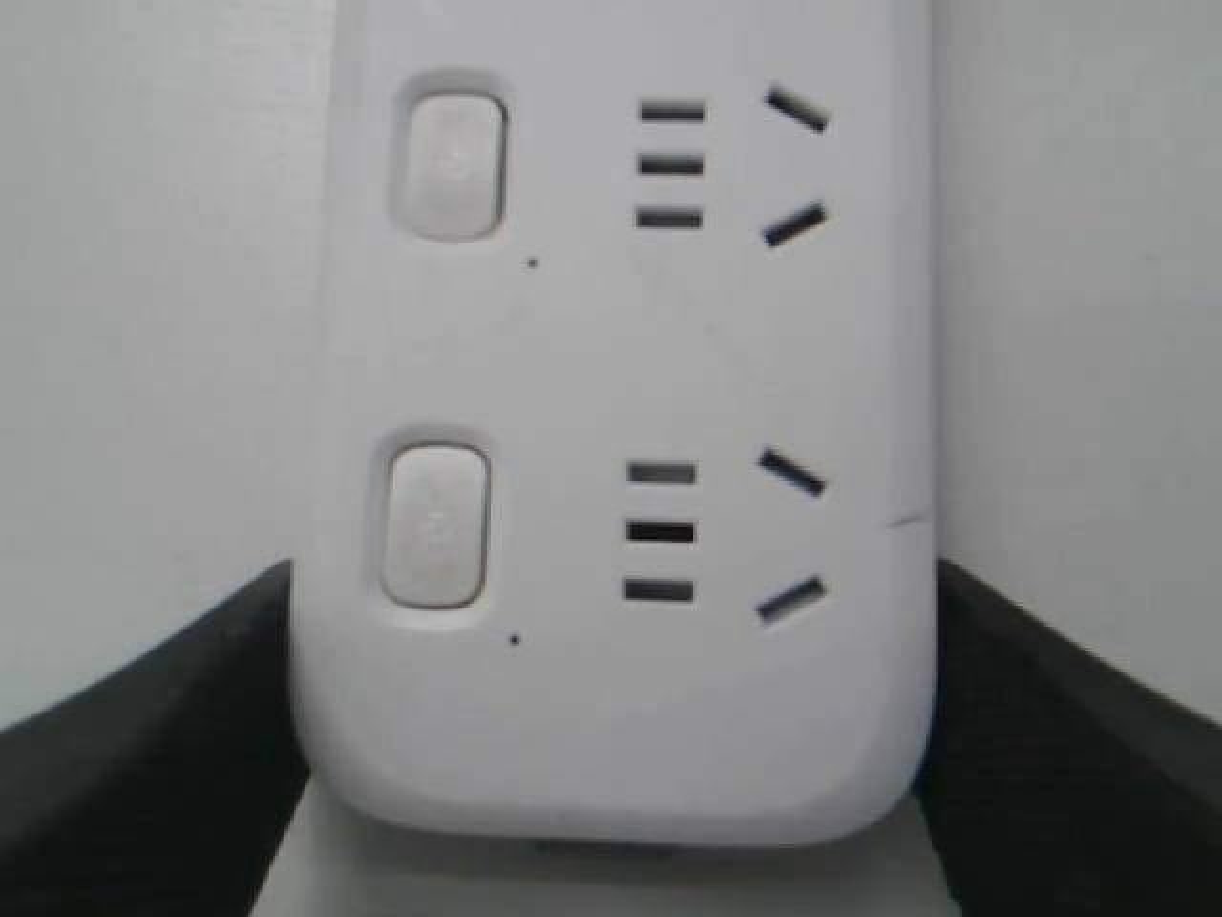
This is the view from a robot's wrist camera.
What's the grasp width for the switch located at (440, 482)? No need to be exact. Answer in a sentence. That'd be about 1 centimeter.
How far from the power strip located at (613, 591) is the switch located at (440, 482)? No need to be exact. Tell me briefly. Looks like 2 centimeters.
The switch located at (440, 482) is how far from the camera? No need to be exact. Tell me briefly. Estimated at 10 centimeters.
